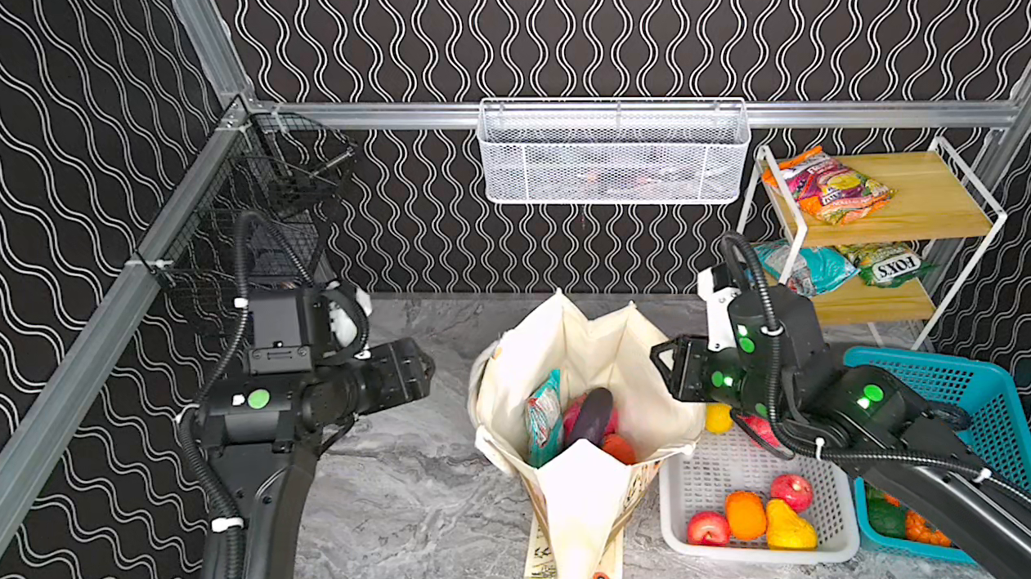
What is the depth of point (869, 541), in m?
0.817
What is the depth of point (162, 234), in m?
0.749
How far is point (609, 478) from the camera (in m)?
0.684
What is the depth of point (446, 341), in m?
1.163
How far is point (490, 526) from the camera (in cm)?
92.9
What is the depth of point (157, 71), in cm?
77.1
